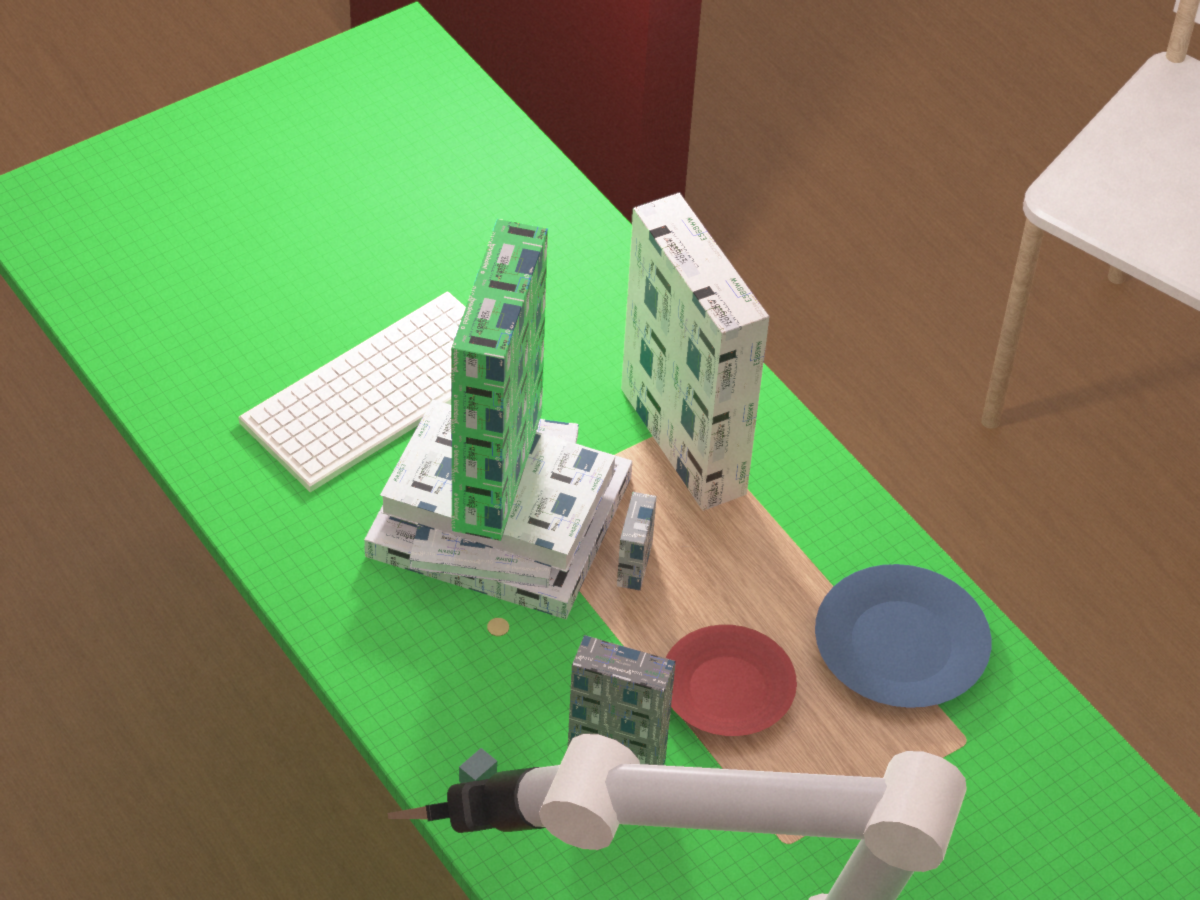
The spot at pixel (499, 661) appears at a camera distance of 284 centimetres.
The distance between the camera and the book located at (539, 503) comes out to 288 centimetres.
In camera coordinates, the plate located at (731, 680) has a depth of 283 centimetres.
The spot at pixel (440, 479) sits 289 centimetres from the camera.
The camera is separated from the keyboard located at (360, 396) by 305 centimetres.
The box located at (692, 350) appears at a camera distance of 285 centimetres.
Measured from the camera, the spot at pixel (962, 825) is 273 centimetres away.
